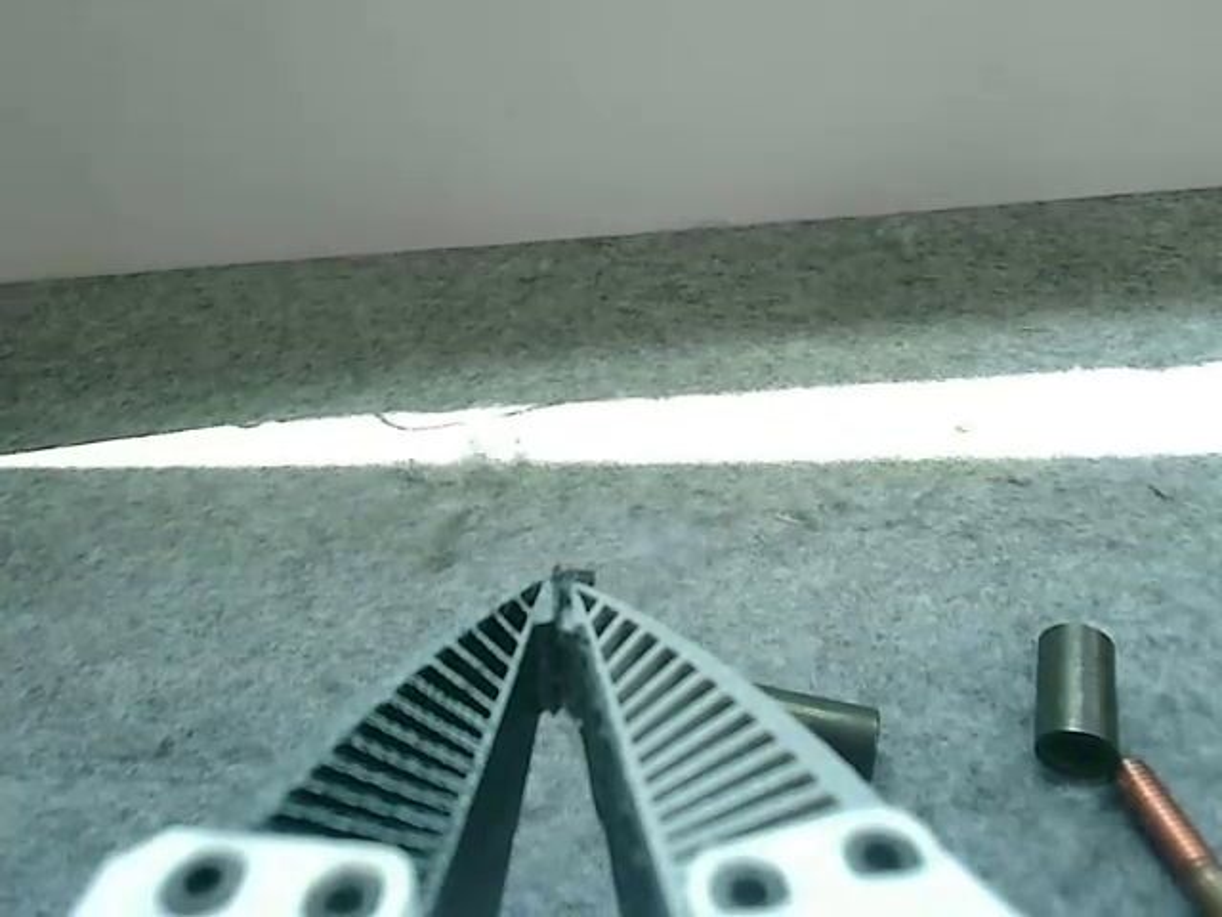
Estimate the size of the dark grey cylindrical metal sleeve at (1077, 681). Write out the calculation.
Real size ≈ 3.8 cm
Endpoints: (1077, 623), (1077, 778)
Size in pixels = 778 - 623 = 155 px
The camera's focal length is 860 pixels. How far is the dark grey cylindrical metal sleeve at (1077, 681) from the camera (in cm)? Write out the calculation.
Distance from the camera = focal length · real size / size in pixels = 860 · 3.8 / 155 = 21.1 cm
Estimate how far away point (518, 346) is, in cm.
37.5
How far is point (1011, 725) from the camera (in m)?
0.219
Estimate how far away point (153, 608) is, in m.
0.275
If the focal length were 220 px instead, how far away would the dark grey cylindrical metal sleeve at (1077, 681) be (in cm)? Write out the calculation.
Distance from the camera = focal length · real size / size in pixels = 220 · 3.8 / 155 = 5.4 cm
